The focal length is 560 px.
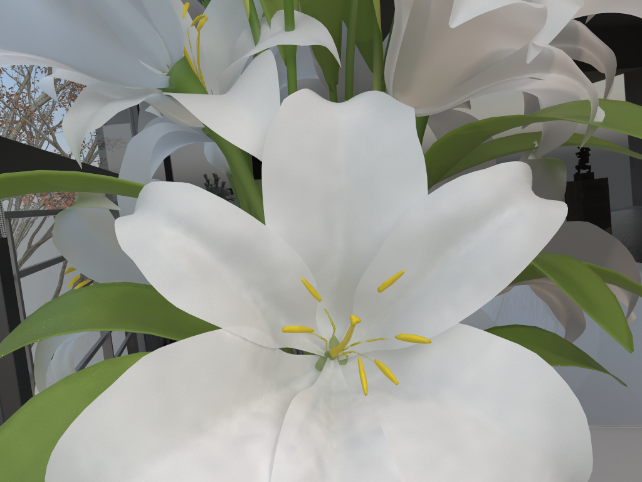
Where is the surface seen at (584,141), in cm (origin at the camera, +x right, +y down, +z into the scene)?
(11, -4, 24)

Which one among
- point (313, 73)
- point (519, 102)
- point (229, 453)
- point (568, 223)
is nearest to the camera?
point (229, 453)

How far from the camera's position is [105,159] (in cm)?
411

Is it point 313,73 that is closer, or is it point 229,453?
point 229,453

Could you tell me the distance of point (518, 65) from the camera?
0.26 meters

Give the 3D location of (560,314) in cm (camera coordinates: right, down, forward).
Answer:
(20, 7, 47)

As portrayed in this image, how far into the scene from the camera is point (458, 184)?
0.73 ft

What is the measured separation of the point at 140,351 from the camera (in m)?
4.10

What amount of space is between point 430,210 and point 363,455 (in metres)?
0.10

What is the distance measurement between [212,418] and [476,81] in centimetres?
20

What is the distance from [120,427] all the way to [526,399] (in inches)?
5.9

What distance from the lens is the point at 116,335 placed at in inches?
96.3

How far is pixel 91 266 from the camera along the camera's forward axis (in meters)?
0.36

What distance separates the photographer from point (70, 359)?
441mm

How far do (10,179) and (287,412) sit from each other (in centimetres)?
18

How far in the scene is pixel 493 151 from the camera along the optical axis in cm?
40

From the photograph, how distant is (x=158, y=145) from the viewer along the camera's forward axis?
433 mm

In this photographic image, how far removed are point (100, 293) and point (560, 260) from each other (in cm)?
26

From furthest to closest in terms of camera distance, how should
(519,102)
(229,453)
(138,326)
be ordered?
(519,102) → (138,326) → (229,453)

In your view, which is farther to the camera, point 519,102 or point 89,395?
point 519,102

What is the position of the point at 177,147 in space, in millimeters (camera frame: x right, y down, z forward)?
(-117, -71, 451)

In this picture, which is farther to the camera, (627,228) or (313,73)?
(627,228)

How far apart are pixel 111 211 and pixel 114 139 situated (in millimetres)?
716
